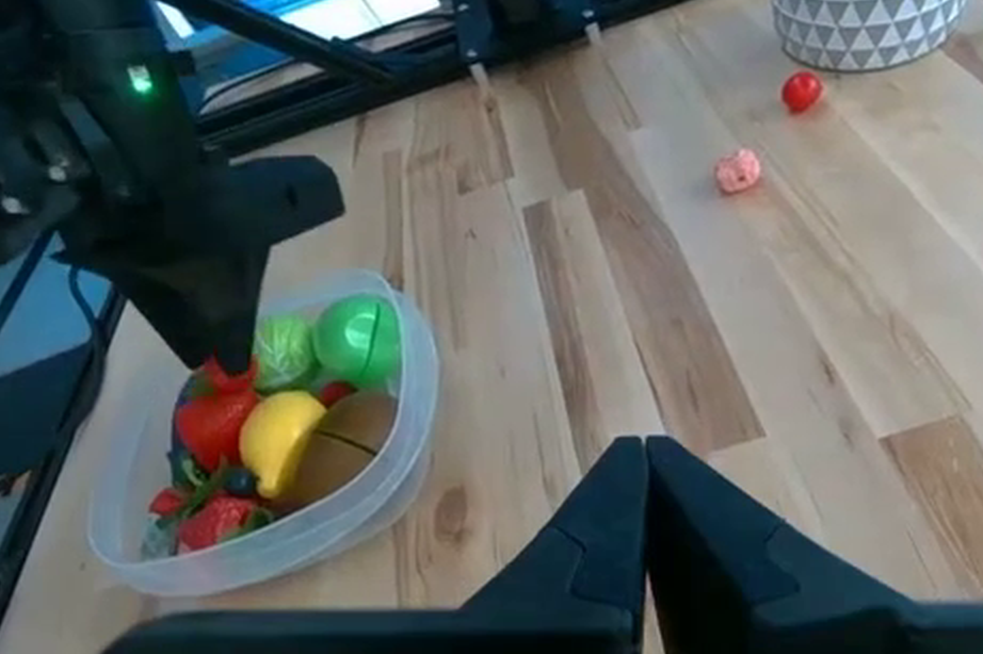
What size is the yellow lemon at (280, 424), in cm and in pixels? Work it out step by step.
True size ≈ 4.5 cm
Opposite edges: (255, 475), (298, 390)
Apparent size = √((298 - 255)² + (475 - 390)²) = 95 px
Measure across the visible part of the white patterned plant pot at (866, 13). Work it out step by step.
True size ≈ 12.6 cm
Opposite edges: (775, 15), (960, 15)
Apparent size = 960 - 775 = 185 px
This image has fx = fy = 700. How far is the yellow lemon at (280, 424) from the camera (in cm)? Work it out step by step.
Distance from the camera = focal length · true size / apparent size = 700 · 4.5 / 95 = 33.2 cm
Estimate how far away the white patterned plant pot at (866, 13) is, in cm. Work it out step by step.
Distance from the camera = focal length · true size / apparent size = 700 · 12.6 / 185 = 47.7 cm
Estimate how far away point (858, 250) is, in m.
0.39
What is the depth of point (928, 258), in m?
0.37
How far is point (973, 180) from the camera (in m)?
0.40
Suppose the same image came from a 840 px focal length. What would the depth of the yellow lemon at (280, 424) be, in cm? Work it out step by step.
Distance from the camera = focal length · true size / apparent size = 840 · 4.5 / 95 = 39.8 cm
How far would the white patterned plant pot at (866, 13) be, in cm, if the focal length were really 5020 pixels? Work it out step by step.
Distance from the camera = focal length · true size / apparent size = 5020 · 12.6 / 185 = 341.9 cm
